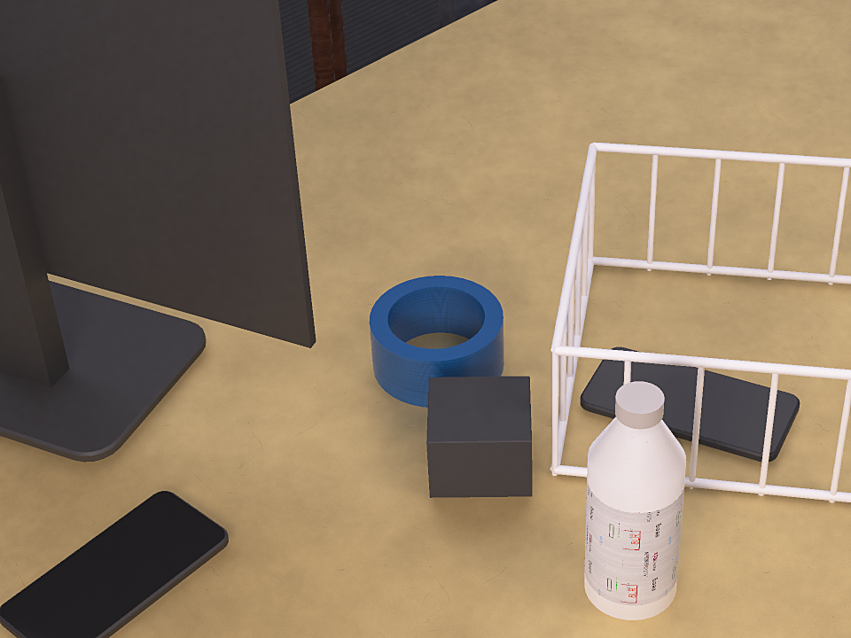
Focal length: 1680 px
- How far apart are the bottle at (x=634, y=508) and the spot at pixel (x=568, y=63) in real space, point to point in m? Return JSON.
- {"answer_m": 0.73}
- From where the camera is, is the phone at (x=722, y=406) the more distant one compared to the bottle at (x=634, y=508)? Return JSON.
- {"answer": true}
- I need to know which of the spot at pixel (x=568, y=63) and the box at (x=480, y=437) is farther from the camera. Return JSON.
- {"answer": "spot at pixel (x=568, y=63)"}
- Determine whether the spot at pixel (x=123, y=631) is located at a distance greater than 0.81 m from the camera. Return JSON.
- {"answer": true}
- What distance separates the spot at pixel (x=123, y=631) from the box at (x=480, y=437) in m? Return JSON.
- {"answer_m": 0.28}
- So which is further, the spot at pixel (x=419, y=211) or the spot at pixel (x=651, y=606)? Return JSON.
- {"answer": "spot at pixel (x=419, y=211)"}
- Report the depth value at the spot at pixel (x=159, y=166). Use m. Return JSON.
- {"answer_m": 1.15}
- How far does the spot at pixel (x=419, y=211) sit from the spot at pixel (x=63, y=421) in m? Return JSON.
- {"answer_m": 0.39}
